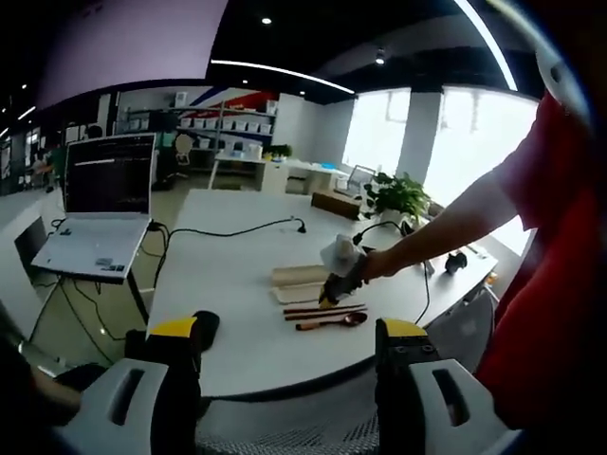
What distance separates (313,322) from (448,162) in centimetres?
285.1

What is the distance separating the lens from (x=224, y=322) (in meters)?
0.38

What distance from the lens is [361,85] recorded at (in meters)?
3.54

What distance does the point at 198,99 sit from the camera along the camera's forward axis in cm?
436.7

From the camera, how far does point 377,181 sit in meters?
1.20

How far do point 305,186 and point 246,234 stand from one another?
12.064ft

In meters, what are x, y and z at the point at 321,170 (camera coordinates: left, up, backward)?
(-0.464, 1.078, -3.527)

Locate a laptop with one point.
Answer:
[95,214]

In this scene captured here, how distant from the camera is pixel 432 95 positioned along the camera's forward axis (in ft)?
6.64

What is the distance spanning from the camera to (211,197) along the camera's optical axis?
3.515 feet

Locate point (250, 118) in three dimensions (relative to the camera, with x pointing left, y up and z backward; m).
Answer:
(1.281, 3.104, -4.938)

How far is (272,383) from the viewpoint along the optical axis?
277 millimetres

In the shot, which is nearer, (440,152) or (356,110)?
(440,152)

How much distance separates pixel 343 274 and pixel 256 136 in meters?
5.54

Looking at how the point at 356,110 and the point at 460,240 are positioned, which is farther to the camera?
the point at 356,110

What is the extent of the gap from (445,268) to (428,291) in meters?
0.30

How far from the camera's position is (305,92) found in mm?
4926

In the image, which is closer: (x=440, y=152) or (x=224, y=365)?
(x=224, y=365)
